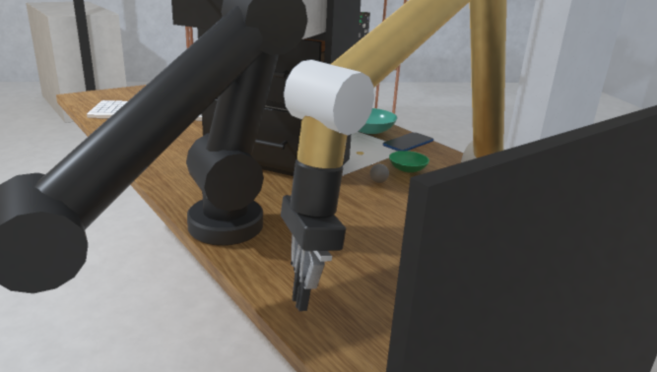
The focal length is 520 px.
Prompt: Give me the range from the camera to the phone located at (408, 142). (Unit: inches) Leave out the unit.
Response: 55.2

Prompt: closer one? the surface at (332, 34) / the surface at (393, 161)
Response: surface at (332, 34)

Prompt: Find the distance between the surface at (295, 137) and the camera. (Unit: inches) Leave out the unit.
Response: 44.4

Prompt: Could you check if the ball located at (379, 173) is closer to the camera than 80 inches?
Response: yes

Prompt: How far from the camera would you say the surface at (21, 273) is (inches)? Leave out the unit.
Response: 22.9

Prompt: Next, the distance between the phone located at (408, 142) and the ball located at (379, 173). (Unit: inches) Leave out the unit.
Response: 11.3

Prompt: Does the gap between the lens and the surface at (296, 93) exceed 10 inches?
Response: yes

